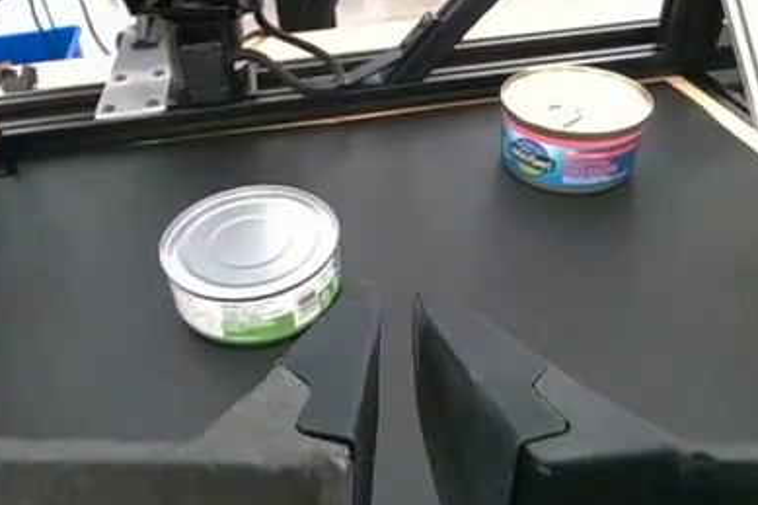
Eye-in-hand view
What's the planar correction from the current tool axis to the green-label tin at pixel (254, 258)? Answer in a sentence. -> Aligning the claw with the green-label tin at pixel (254, 258) in gripper coordinates takes 4.8 centimetres to the left and 6.4 centimetres down.
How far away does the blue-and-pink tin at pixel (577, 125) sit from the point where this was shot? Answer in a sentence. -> In camera coordinates, the blue-and-pink tin at pixel (577, 125) has a depth of 35.3 centimetres.
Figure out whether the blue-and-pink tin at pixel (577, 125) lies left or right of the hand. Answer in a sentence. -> To reach the blue-and-pink tin at pixel (577, 125), the hand has to go right.
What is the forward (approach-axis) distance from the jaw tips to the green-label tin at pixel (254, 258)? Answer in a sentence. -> The fingertips would draw even with the green-label tin at pixel (254, 258) after a forward move of 17.1 centimetres.
